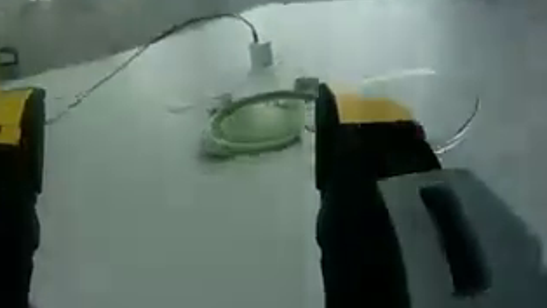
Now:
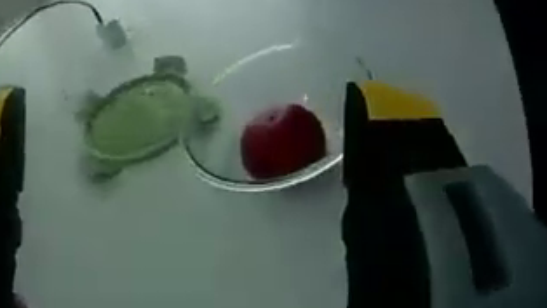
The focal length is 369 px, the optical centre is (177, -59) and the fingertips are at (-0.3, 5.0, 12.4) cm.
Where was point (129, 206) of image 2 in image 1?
[233, 184]
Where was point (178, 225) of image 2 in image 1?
[270, 206]
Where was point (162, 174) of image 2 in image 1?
[273, 166]
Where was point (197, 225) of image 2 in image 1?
[287, 209]
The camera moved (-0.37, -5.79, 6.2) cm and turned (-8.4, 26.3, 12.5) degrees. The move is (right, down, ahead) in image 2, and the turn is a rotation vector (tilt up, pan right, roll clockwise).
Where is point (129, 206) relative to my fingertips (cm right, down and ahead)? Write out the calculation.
In image 1: (233, 184)
Lens distortion: too large to triangulate
Estimated depth ≈ 28.0 cm
Right of the camera ≈ -4.5 cm
Down from the camera ≈ 25.0 cm
From the fingertips = (right, down, depth) - fingertips = (-4.5, 25.0, 28.0) - (-0.3, 5.0, 12.4) = (-4.2, 20.0, 15.6) cm
Between the fingers? no
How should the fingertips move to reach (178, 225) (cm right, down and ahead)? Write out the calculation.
In image 1: (270, 206)
Lens distortion: too large to triangulate
Estimated depth ≈ 24.2 cm
Right of the camera ≈ 0.1 cm
Down from the camera ≈ 23.8 cm
From the fingertips = (right, down, depth) - fingertips = (0.1, 23.8, 24.2) - (-0.3, 5.0, 12.4) = (0.4, 18.8, 11.8) cm
Between the fingers? no
